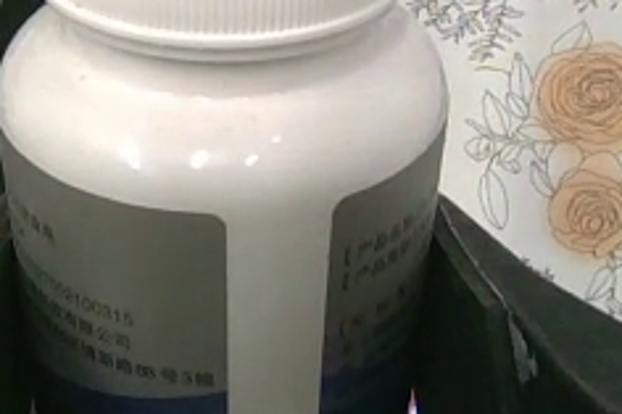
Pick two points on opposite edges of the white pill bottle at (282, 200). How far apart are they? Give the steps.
Actual size ~ 4.5 cm
Edge pixels: (11, 200), (433, 200)
Apparent size = 433 - 11 = 422 px
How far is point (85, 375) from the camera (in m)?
0.11
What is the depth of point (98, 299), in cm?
10.6
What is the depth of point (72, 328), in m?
0.11
